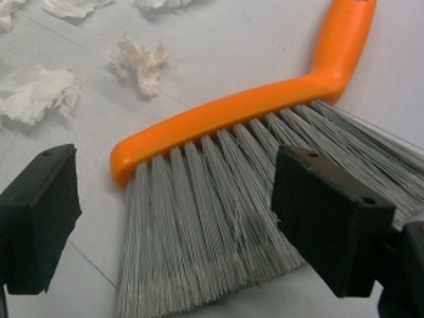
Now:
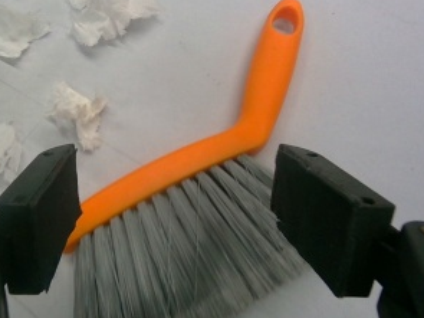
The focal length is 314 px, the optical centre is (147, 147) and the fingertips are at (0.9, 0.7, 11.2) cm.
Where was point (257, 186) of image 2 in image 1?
[337, 131]
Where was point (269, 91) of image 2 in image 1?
[343, 47]
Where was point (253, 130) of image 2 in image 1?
[326, 79]
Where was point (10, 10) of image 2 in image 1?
out of view
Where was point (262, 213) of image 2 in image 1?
[346, 160]
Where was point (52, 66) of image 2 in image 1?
[114, 28]
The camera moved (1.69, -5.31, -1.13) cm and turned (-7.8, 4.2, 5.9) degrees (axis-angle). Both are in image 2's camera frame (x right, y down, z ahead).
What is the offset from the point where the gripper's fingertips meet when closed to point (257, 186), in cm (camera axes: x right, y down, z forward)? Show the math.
Match in image 1: (337, 131)
Lens distortion: small
Without the rotation = (337, 131) rotated by (7.8, -4.2, -5.9) degrees = (306, 71)
Disparity in y = 71 − 186 = -115 px
Pixels from centre = 71 − 147 = -76 px
Depth = (focal length × move down − pixels from centre × move ahead) / disparity = (314 × (-5.31) − (-76) × (-1.13)) / (-115) = (-1667.34 − 85.88) / (-115) = -1753.22 / (-115) = 15.2 cm
Right of the camera = (x − centre x) × depth / focal length = (257 − 147) × 15.2 / 314 = 5.3 cm
Down from the camera = (y − centre y) × depth / focal length = (186 − 147) × 15.2 / 314 = 1.9 cm
From the fingertips = (right, down, depth) − fingertips = (5.3, 1.9, 15.2) − (0.9, 0.7, 11.2) = (4.4, 1.2, 4.0) cm
Would the fingertips close on that exact spot? no
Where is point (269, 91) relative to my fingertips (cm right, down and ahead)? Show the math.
Match in image 1: (343, 47)
Lens distortion: small
Without the rotation = (343, 47) rotated by (7.8, -4.2, -5.9) degrees = (309, -16)
Disparity in y = -16 − 91 = -107 px
Pixels from centre = -16 − 147 = -163 px
Depth = (focal length × move down − pixels from centre × move ahead) / disparity = (314 × (-5.31) − (-163) × (-1.13)) / (-107) = (-1667.34 − 184.19) / (-107) = -1851.53 / (-107) = 17.3 cm
Right of the camera = (x − centre x) × depth / focal length = (269 − 147) × 17.3 / 314 = 6.7 cm
Down from the camera = (y − centre y) × depth / focal length = (91 − 147) × 17.3 / 314 = -3.1 cm
From the fingertips = (right, down, depth) − fingertips = (6.7, -3.1, 17.3) − (0.9, 0.7, 11.2) = (5.8, -3.8, 6.1) cm
Would the fingertips close on that exact spot? no
